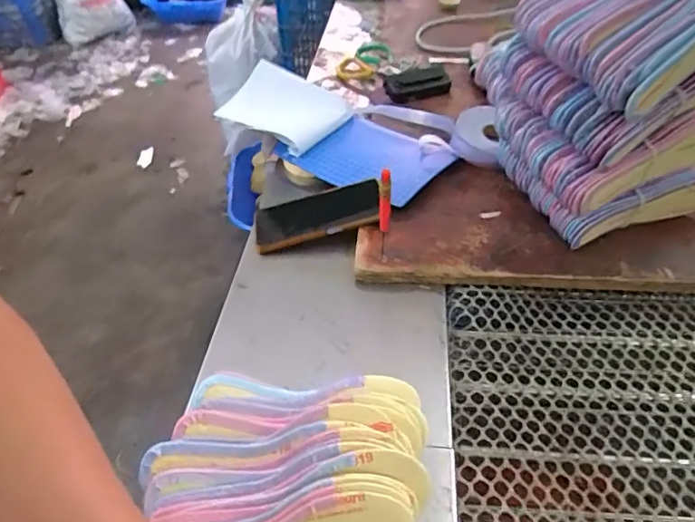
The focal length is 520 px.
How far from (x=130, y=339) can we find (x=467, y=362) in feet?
4.215

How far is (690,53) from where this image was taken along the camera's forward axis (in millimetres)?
424

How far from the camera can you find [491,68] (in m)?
0.767

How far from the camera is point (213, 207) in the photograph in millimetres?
1823

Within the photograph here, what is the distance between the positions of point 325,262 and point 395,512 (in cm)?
31.1

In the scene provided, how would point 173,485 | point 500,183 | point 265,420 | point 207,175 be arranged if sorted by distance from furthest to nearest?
point 207,175
point 500,183
point 265,420
point 173,485

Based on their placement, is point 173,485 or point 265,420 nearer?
point 173,485

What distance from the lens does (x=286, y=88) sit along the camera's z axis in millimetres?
775

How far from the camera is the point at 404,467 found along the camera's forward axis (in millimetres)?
364

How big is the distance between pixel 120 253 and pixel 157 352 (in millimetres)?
531

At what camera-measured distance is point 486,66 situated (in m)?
0.786

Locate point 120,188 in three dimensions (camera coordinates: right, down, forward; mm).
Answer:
(-926, -299, 2148)

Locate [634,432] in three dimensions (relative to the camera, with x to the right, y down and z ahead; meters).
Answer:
(0.254, 0.152, 0.460)

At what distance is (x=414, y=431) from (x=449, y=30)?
0.895 meters

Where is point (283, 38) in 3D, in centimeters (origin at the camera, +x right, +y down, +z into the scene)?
(-23.8, -82.4, 193.0)

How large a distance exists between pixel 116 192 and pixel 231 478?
2.003 m

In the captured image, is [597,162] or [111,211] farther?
[111,211]

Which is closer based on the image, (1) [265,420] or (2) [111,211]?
(1) [265,420]

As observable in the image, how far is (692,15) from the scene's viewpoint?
420 mm

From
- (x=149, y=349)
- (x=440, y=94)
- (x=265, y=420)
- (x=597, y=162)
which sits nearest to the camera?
(x=265, y=420)

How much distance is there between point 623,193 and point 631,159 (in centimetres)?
4.2

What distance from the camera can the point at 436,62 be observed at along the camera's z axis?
3.124 ft

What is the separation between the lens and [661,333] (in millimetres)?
532
